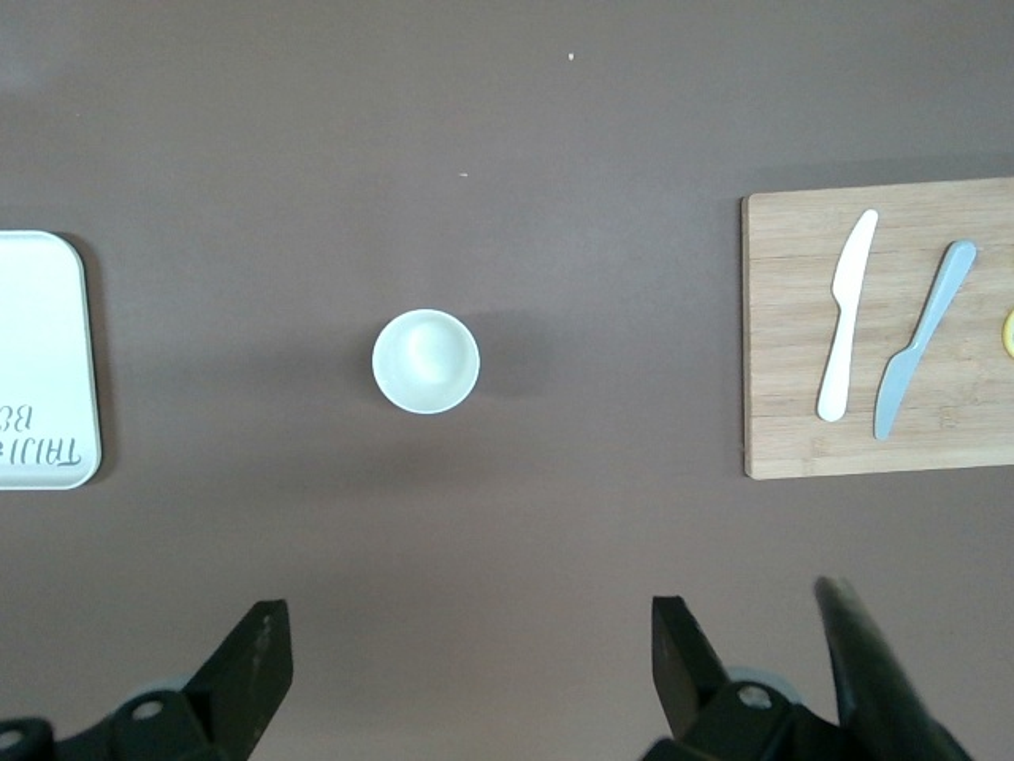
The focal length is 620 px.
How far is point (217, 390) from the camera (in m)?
0.528
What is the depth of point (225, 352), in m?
0.524
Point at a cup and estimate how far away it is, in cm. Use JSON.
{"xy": [423, 352], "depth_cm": 52.2}
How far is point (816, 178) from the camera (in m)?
0.503
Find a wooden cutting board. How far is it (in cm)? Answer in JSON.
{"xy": [956, 416], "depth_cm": 51.7}
